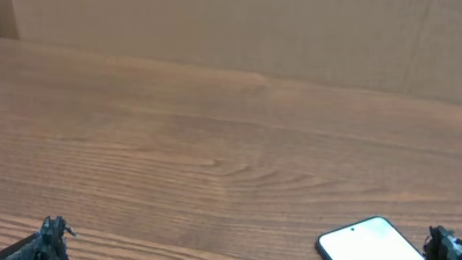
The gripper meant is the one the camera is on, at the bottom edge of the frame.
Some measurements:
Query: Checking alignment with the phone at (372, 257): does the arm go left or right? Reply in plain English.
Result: The side of the gripper that the phone at (372, 257) is on is the right.
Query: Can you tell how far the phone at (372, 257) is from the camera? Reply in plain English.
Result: Measured from the camera, the phone at (372, 257) is 30.5cm away.
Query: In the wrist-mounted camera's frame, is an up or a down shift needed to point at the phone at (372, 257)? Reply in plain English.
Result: To face the phone at (372, 257) head-on, the arm should shift in its camera frame down.
